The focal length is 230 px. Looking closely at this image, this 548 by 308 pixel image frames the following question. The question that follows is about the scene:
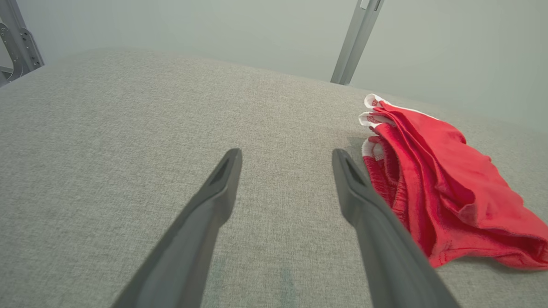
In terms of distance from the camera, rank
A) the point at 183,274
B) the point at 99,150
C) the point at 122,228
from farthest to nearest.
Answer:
the point at 99,150, the point at 122,228, the point at 183,274

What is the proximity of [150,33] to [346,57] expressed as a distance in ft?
1.831

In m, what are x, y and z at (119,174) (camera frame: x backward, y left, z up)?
(-0.182, 0.122, -0.016)

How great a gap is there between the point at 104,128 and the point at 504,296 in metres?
0.369

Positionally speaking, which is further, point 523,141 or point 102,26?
point 102,26

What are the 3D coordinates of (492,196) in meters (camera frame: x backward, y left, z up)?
(-0.176, -0.178, -0.035)

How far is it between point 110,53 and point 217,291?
36.1 centimetres

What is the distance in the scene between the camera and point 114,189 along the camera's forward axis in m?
0.172

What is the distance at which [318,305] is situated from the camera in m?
0.145

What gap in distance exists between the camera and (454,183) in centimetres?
15.7

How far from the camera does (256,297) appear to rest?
0.467 feet

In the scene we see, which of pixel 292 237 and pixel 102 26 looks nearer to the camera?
pixel 292 237

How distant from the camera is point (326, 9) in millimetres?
562

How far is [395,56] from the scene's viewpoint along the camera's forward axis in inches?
25.27

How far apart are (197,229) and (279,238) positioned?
10.7 centimetres

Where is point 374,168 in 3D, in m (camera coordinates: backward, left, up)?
(-0.226, -0.101, -0.014)

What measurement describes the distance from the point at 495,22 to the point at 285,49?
0.581m

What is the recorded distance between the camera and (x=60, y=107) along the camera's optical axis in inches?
8.85

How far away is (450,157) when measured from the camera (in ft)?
0.638

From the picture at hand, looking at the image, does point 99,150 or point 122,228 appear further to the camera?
point 99,150

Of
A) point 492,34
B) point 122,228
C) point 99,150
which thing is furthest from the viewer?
point 492,34

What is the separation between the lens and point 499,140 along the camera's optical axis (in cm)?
35.4

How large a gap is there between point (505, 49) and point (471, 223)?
78.3 cm
